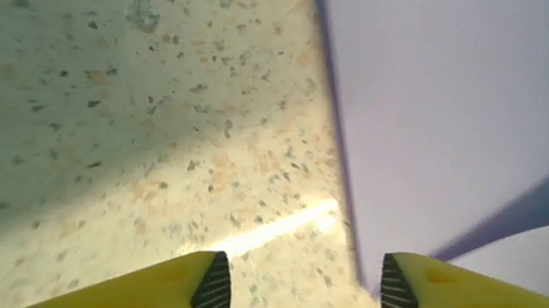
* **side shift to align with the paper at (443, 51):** right: 5 cm
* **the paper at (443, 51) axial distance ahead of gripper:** 8 cm
